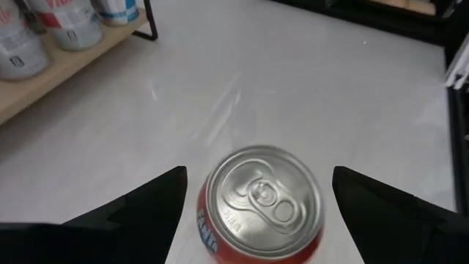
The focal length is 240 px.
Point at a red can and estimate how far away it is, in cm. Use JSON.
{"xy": [261, 207], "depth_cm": 10.6}
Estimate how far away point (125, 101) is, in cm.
30.5
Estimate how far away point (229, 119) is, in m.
0.296
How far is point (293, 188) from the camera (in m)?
0.113
